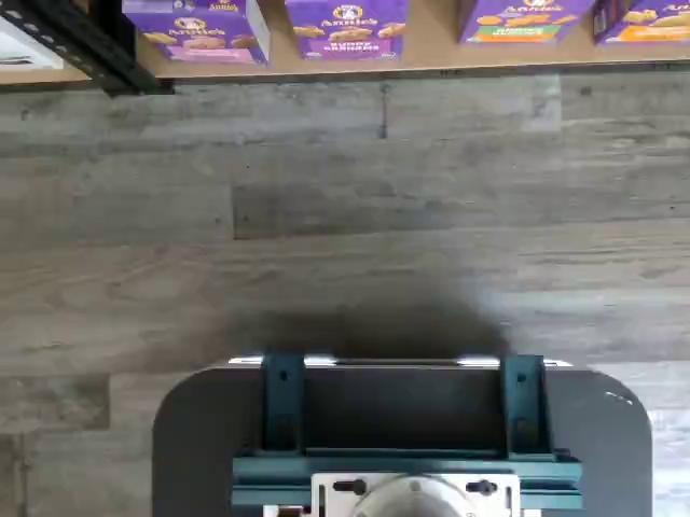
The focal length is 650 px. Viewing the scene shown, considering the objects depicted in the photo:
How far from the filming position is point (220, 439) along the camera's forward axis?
2.127ft

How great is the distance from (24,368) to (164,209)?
0.32 metres

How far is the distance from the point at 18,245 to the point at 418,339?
0.63 meters

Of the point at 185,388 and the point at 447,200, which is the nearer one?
the point at 185,388

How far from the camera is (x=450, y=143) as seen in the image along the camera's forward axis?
38.88 inches

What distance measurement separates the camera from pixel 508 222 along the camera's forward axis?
0.98m

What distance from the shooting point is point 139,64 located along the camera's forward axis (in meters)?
0.87

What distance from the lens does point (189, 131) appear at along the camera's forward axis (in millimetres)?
999

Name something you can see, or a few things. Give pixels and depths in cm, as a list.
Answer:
- bottom shelf (432, 55): 91.8 cm

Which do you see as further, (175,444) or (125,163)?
(125,163)

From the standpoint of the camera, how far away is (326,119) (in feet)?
3.26

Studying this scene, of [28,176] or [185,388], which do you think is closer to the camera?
[185,388]

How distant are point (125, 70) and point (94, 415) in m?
0.51

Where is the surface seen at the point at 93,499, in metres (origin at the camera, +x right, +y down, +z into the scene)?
(-0.395, 0.347, 0.991)

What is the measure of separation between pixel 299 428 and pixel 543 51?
63.0 cm

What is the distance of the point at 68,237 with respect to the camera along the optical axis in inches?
39.40

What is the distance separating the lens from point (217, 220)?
0.99m

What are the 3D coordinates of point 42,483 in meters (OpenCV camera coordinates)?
(-0.473, 0.323, 0.993)
